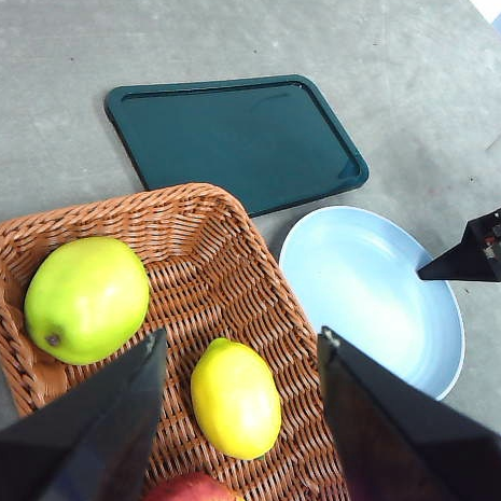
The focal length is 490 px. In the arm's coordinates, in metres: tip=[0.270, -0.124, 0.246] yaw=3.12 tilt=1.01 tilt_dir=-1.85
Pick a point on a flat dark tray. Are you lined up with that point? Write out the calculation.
Flat dark tray: at (235, 136)
Going straight down, the gripper lands at: (108, 484)
Gap right in the image ≈ 0.080 m
Gap up in the image ≈ 0.334 m
Image right, in the arm's axes = (cos(yaw), sin(yaw)) = (cos(3.12), sin(3.12)) = (-1.000, 0.022)
Image up, in the arm's axes = (-sin(yaw), cos(yaw)) = (-0.022, -1.000)
Move = gap right × image right + gap up × image up = 0.080 × (-1.000, 0.022) + 0.334 × (-0.022, -1.000) = (-0.087, -0.332) m
New position = tip + move = (0.270, -0.124) + (-0.087, -0.332) = (0.183, -0.456) m
Length of the move = √((-0.087)² + (-0.332)²) = 0.343 m
Lined up (within 0.02 m)? 0.343 ≥ 0.02, so no
